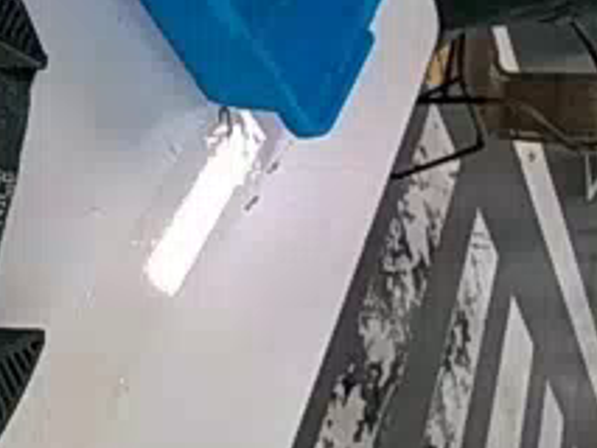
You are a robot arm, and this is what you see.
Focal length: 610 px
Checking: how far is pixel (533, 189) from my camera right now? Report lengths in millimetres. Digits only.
4264
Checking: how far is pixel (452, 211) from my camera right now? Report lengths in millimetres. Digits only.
2915
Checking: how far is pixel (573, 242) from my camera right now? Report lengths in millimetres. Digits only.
5284
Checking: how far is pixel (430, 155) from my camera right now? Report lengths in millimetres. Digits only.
2731
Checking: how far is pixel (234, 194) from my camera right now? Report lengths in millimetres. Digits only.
394
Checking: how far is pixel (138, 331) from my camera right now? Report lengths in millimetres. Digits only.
324
